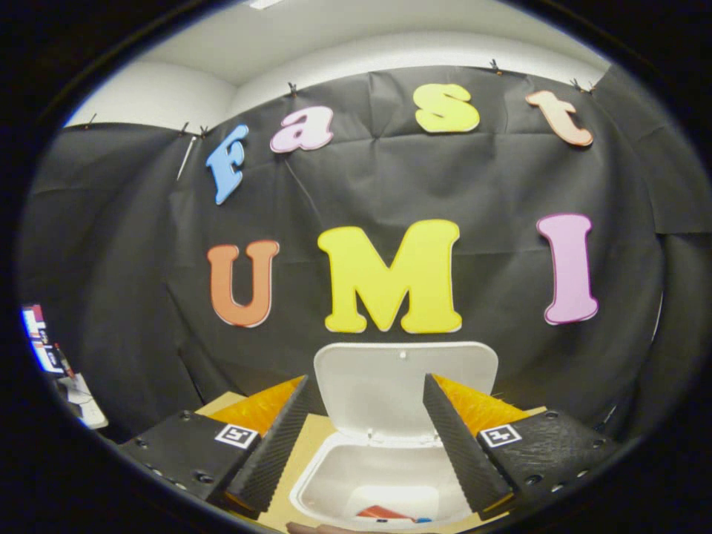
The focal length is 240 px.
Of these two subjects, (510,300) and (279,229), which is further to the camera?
(279,229)

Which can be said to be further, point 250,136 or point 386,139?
point 250,136

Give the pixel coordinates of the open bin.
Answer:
(331,475)

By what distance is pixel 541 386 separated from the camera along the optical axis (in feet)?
1.395

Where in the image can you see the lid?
(376,377)

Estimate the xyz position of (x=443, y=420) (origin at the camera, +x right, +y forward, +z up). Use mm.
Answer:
(44, 91, -90)

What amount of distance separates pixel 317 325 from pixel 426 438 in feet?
1.482

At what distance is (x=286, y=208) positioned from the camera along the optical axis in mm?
666

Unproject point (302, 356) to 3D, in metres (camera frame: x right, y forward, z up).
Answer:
(-0.160, 0.631, -0.292)

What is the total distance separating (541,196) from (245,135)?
3.328 feet

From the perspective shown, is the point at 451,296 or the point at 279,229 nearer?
the point at 451,296

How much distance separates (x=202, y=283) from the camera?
740 millimetres

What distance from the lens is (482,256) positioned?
0.499 m

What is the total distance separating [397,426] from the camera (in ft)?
0.770

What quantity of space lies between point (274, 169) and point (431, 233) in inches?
21.35

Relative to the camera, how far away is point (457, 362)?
19.2cm

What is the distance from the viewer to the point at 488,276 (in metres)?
0.494

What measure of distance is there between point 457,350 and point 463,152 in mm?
566

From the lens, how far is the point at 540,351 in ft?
1.399
